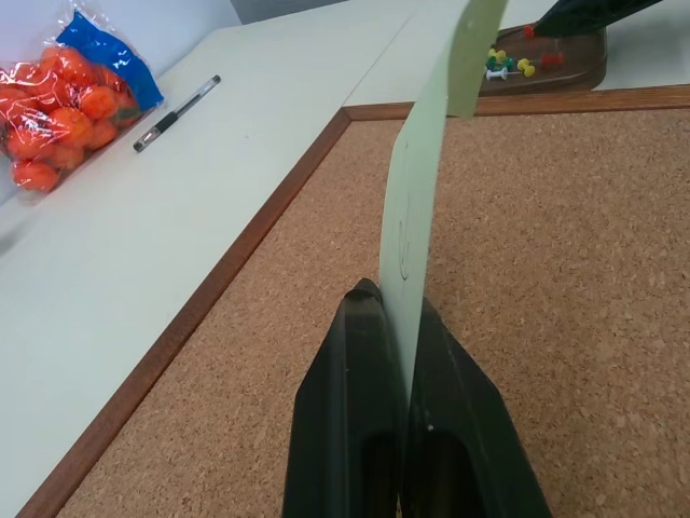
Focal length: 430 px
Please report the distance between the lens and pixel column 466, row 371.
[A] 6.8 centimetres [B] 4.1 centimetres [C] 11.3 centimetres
A
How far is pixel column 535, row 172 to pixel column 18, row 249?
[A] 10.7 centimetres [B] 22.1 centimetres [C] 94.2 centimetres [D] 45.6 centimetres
D
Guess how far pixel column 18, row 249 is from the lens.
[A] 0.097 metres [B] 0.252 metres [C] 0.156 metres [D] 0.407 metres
D
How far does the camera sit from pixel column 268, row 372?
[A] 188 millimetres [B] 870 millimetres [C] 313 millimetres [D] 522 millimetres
A
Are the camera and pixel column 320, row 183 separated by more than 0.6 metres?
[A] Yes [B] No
B
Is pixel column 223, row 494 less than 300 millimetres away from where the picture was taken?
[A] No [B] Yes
B
